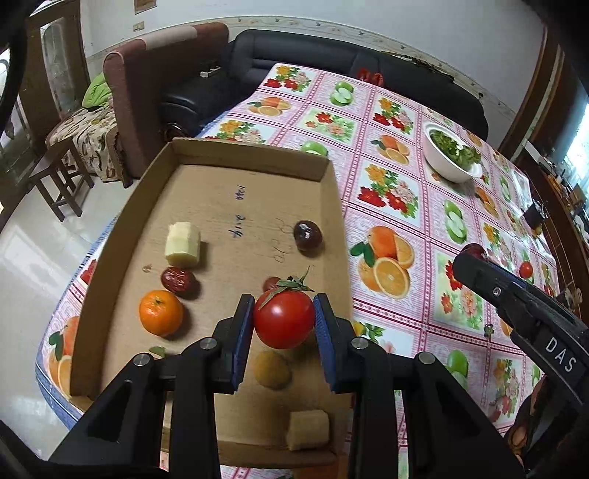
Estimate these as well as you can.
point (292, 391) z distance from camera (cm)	14.8
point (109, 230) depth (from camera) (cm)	20.9
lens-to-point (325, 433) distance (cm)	11.2
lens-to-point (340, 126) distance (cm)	37.3
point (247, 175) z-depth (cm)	26.8
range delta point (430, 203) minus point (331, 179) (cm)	4.8
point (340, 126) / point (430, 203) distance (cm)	21.2
